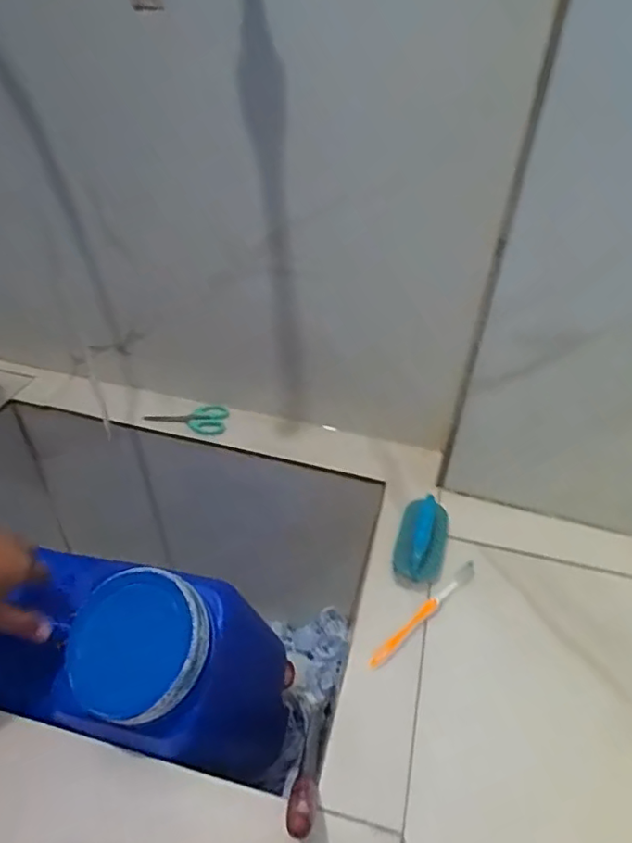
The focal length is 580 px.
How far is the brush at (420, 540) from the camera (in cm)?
67.0
